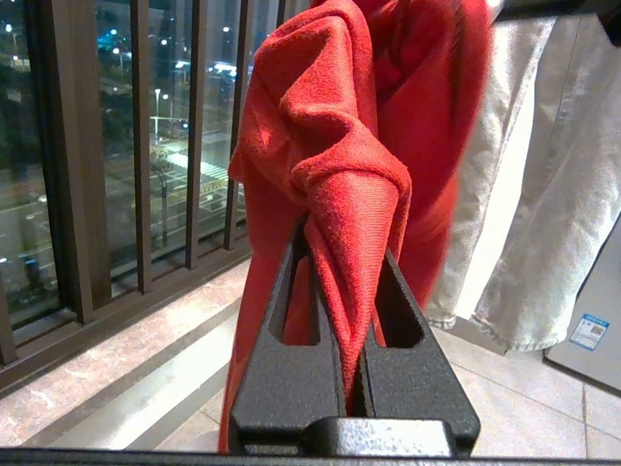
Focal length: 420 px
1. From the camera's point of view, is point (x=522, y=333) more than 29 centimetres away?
Yes
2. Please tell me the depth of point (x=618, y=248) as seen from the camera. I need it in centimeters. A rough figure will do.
Approximately 113 centimetres
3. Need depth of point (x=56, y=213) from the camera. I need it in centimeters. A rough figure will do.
Approximately 64 centimetres
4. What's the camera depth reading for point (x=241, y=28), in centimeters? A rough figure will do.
Approximately 87 centimetres
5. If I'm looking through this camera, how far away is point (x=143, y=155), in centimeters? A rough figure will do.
Approximately 70 centimetres
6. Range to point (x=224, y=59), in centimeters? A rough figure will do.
Approximately 88 centimetres
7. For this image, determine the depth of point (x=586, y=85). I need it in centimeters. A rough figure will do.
Approximately 57 centimetres
